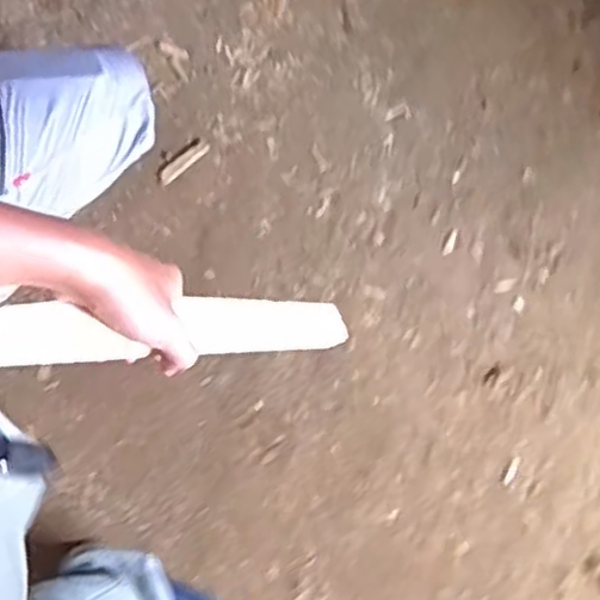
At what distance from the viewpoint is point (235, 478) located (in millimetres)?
1392

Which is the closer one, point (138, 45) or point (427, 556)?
point (427, 556)

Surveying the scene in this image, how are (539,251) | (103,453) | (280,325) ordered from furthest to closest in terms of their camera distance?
(539,251) → (103,453) → (280,325)

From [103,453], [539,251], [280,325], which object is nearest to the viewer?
[280,325]

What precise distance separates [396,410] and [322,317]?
2.364 ft

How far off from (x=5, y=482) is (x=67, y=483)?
80.6cm

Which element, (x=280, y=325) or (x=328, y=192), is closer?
(x=280, y=325)

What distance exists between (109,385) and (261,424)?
263 millimetres

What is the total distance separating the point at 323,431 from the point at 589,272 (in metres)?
0.54

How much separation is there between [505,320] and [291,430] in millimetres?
412

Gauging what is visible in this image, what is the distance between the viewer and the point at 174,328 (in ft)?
1.80

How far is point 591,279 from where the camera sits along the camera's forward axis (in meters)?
1.54

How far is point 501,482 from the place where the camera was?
1.45 m

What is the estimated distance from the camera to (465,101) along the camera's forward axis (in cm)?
157.7

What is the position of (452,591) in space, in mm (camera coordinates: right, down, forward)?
(233, 452, 1406)

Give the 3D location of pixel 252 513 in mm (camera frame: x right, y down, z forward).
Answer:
(-79, 337, 1380)

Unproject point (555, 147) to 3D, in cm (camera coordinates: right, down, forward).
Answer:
(45.5, -27.8, 159.3)

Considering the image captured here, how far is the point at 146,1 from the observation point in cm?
158.5

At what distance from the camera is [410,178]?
60.76 inches

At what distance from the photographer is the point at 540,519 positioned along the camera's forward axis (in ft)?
4.72

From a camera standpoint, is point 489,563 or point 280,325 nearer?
point 280,325

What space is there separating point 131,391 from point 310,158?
0.52 m

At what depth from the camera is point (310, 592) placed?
137.3 cm
